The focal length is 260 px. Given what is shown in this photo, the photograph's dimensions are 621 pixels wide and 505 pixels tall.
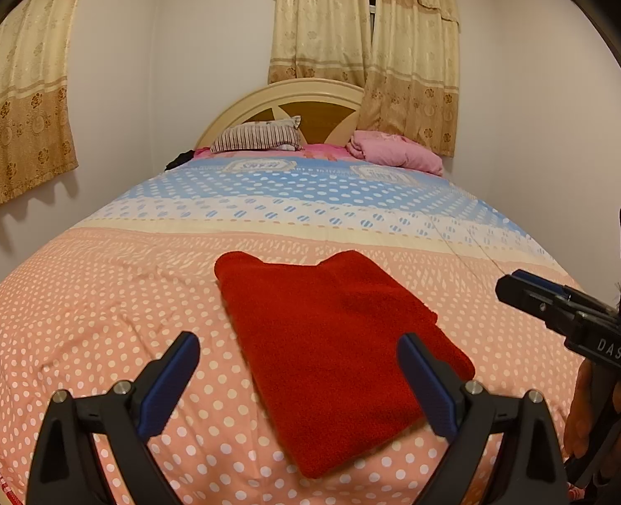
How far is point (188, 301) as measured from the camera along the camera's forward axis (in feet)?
1.027

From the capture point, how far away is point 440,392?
6.6 cm

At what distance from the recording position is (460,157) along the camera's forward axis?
5.966ft

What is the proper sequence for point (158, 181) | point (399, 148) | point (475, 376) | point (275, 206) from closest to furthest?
point (475, 376) → point (275, 206) → point (158, 181) → point (399, 148)

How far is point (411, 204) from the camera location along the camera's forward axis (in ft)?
2.555

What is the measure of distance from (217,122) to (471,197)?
1.822 m

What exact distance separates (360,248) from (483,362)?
0.306m

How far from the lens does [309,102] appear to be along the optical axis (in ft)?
5.441

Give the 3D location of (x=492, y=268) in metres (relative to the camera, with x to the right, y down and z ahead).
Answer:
(0.415, 0.031, 0.467)

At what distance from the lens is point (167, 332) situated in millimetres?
260

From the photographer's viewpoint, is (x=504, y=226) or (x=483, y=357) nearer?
(x=483, y=357)

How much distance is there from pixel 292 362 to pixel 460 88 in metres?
2.363

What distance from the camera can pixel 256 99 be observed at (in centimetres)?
165.1

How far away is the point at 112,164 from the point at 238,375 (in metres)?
1.958

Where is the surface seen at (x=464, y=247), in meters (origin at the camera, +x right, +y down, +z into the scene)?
(0.376, -0.016, 0.537)

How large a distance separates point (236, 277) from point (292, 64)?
1894 mm

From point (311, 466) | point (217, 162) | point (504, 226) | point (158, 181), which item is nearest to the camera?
point (311, 466)

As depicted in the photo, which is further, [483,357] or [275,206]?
[275,206]

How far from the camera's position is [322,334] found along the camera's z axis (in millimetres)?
228

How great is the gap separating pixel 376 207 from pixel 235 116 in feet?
5.135

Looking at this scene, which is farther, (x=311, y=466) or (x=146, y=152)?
(x=146, y=152)

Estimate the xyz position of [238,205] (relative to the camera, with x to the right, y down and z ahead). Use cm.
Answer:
(-18.4, -12.3, 62.7)

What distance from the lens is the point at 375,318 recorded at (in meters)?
0.250
